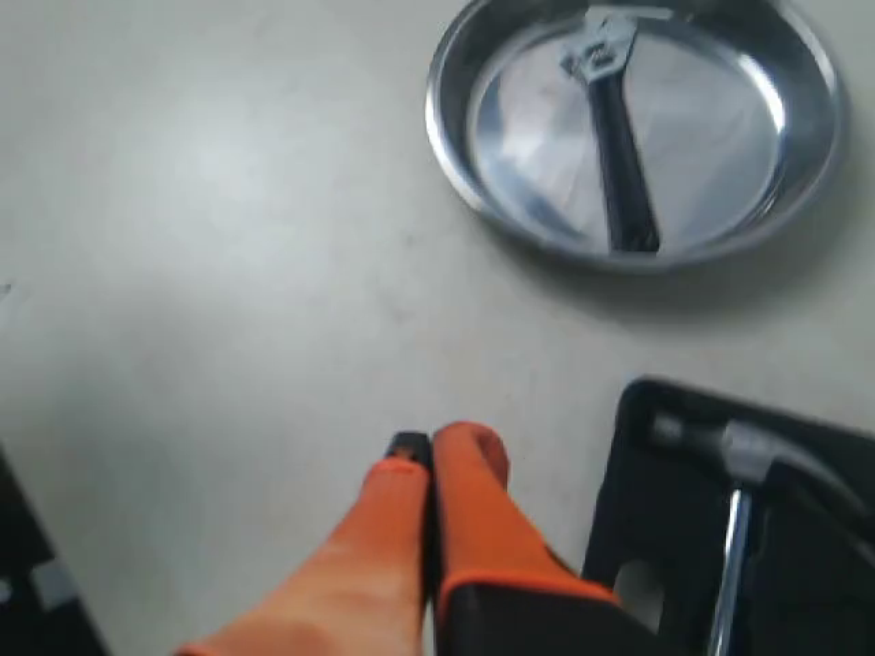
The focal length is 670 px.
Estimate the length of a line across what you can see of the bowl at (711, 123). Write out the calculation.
Physical size ≈ 21.6 cm
Edges: (428, 136), (838, 136)
Size in the image = 838 - 428 = 410 px
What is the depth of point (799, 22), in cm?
38.1
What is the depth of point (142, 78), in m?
0.48
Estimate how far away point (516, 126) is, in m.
0.42
